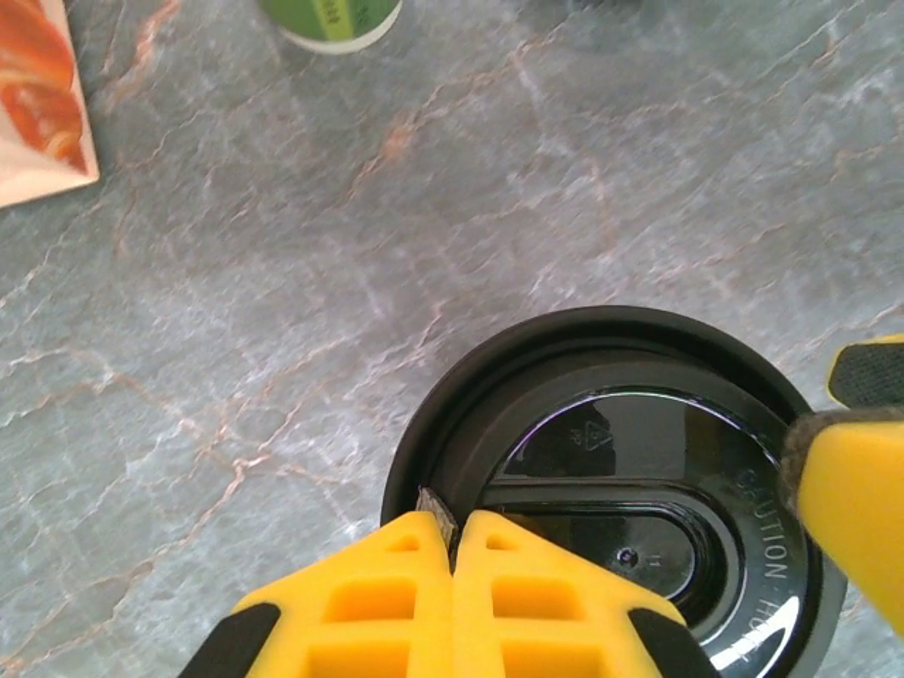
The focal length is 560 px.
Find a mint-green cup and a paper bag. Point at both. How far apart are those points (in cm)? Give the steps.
Mint-green cup: pixel (328, 27), depth ≈ 20.9 cm
Paper bag: pixel (48, 158), depth ≈ 19.9 cm
Difference across the image ≈ 11.2 cm
Depth difference = 20.9 − 19.9 = 1.0 cm
Straight-line distance = √(difference across the image² + depth difference²) = √(11.2² + 1.0²) = 11.2 cm
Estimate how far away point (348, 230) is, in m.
0.235
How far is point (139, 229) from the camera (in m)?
0.232
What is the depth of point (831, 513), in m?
0.074
